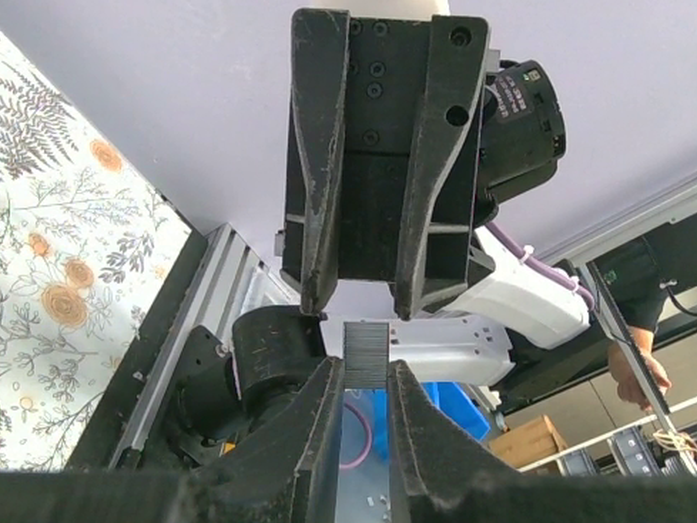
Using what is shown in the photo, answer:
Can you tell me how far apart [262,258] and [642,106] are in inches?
21.19

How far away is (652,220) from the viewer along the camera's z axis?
75.3cm

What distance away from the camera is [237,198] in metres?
0.750

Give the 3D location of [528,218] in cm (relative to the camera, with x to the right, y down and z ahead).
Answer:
(25.0, -5.9, 76.5)

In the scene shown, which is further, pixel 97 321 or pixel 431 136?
pixel 97 321

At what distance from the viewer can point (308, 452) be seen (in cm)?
8.3

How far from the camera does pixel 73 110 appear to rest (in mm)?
609

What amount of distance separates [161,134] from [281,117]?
0.486ft

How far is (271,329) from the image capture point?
1.474ft

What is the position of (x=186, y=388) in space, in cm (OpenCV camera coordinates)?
(-14.5, 11.4, 49.6)

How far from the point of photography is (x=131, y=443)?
44.0cm

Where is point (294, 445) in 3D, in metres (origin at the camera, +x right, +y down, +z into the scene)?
(-0.008, 0.029, 0.086)

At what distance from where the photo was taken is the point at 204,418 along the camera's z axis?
1.573ft

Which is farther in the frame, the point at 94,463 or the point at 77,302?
the point at 77,302

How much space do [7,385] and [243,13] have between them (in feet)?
1.490

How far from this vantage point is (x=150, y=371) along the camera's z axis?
0.509 meters

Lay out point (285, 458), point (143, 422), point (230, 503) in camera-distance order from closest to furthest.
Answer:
point (230, 503) < point (285, 458) < point (143, 422)

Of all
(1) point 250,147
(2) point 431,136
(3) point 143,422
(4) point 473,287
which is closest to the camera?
(2) point 431,136

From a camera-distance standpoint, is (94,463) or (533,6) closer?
(94,463)

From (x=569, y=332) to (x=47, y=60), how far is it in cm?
59.9

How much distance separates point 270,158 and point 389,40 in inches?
20.53

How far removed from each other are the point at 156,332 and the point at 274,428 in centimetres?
48.2

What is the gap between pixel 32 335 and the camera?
1.375 ft
